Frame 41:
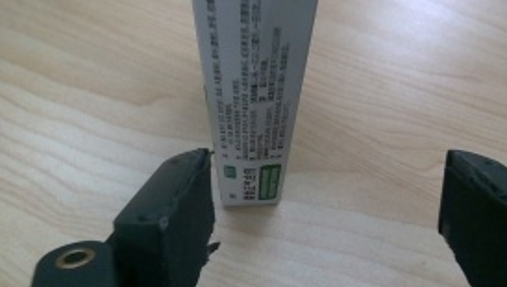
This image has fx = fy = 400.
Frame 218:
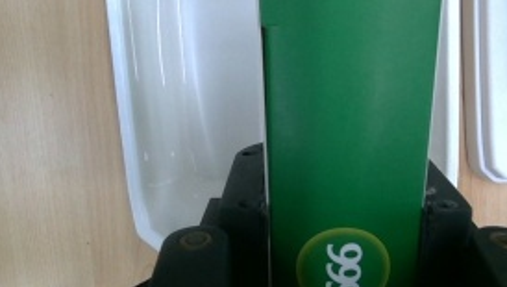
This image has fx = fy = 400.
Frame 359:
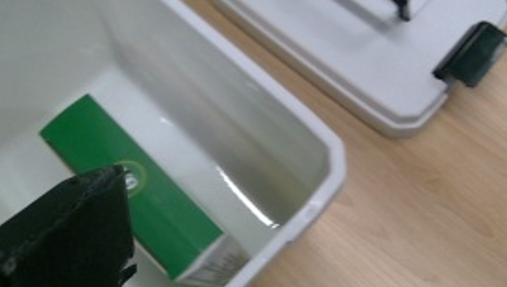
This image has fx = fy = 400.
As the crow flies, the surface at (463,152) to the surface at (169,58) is 24 centimeters.
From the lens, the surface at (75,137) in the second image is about 33 centimeters away.
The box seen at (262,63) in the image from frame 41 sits 11 centimeters from the camera.
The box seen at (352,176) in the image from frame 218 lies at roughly 7 centimeters from the camera.
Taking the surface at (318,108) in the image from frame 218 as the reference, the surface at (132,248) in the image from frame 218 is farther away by 28 centimeters.
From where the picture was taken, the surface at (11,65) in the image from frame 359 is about 31 centimeters away.
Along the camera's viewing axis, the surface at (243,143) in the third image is 29 centimeters out.
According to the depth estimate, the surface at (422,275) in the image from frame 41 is 18 centimeters from the camera.
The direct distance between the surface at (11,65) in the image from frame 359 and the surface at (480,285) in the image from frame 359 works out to 38 centimeters.
